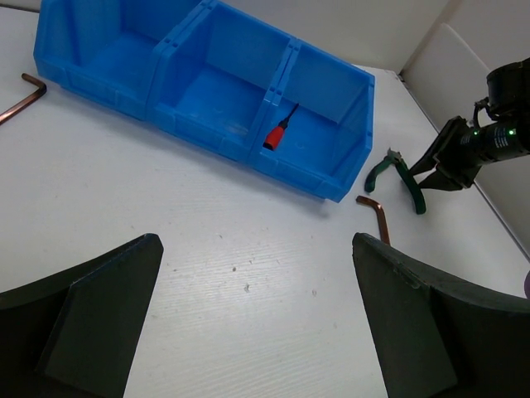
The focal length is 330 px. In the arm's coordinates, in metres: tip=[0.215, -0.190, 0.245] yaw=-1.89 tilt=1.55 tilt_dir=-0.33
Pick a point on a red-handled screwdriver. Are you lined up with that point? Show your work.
Red-handled screwdriver: pixel (273, 140)
Spot straight below the gripper: (185, 354)
Offset right in the image ≈ 0.088 m
Offset up in the image ≈ 0.320 m
Image right, in the arm's axes = (cos(yaw), sin(yaw)) = (cos(-1.89), sin(-1.89)) = (-0.314, -0.949)
Image up, in the arm's axes = (-sin(yaw), cos(yaw)) = (0.949, -0.314)
Move = offset right × image right + offset up × image up = 0.088 × (-0.314, -0.949) + 0.320 × (0.949, -0.314) = (0.276, -0.184) m
Target = tip + move = (0.215, -0.190) + (0.276, -0.184) = (0.491, -0.374) m
Length of the move = √(0.276² + (-0.184)²) = 0.332 m
Lined up (within 0.02 m)? 0.332 ≥ 0.02, so no
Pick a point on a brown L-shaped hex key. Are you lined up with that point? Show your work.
Brown L-shaped hex key: pixel (17, 108)
Spot straight below the gripper: (185, 354)
Offset right in the image ≈ -0.261 m
Offset up in the image ≈ 0.277 m
Image right, in the arm's axes = (cos(yaw), sin(yaw)) = (cos(-1.89), sin(-1.89)) = (-0.314, -0.949)
Image up, in the arm's axes = (-sin(yaw), cos(yaw)) = (0.949, -0.314)
Move = offset right × image right + offset up × image up = -0.261 × (-0.314, -0.949) + 0.277 × (0.949, -0.314) = (0.345, 0.161) m
Target = tip + move = (0.215, -0.190) + (0.345, 0.161) = (0.560, -0.029) m
Length of the move = √(0.345² + 0.161²) = 0.381 m
Lined up (within 0.02 m)? 0.381 ≥ 0.02, so no
